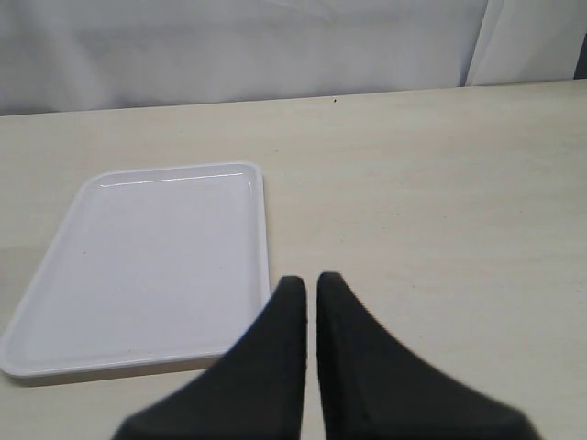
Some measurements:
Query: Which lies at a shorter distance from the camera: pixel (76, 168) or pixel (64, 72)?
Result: pixel (76, 168)
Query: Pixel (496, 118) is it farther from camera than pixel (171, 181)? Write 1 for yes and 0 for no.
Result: 1
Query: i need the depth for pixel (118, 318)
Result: 35.5 centimetres
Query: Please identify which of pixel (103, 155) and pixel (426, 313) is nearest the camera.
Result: pixel (426, 313)
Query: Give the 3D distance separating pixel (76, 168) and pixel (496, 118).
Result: 53.7 centimetres
